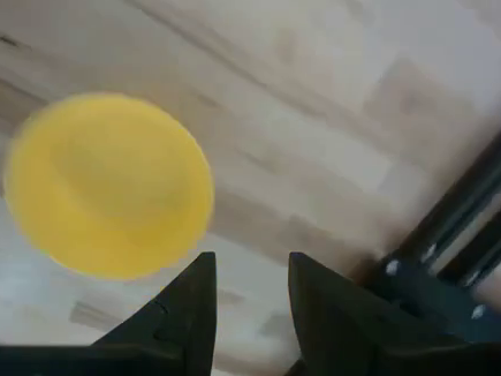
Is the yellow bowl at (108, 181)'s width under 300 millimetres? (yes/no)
yes
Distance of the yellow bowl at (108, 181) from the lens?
about 262 millimetres
